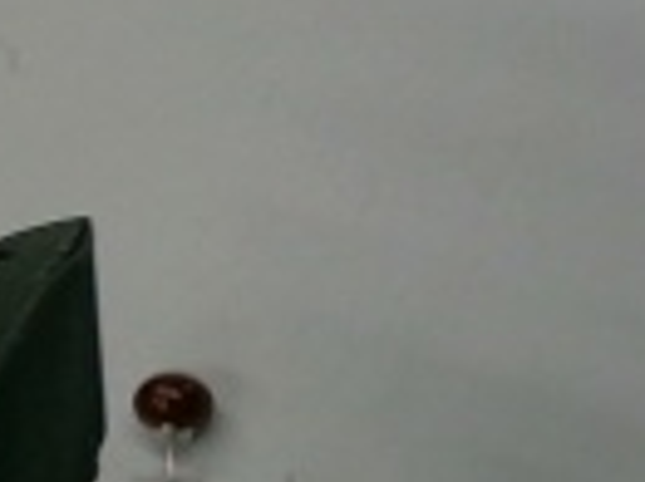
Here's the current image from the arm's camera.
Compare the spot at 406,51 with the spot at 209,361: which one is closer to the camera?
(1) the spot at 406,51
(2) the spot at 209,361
(2)
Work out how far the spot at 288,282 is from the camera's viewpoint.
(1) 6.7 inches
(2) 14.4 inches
(1)
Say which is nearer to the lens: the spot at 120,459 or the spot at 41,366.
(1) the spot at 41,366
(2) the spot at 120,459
(1)
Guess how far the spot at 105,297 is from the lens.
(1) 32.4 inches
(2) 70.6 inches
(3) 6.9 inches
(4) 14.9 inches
(3)
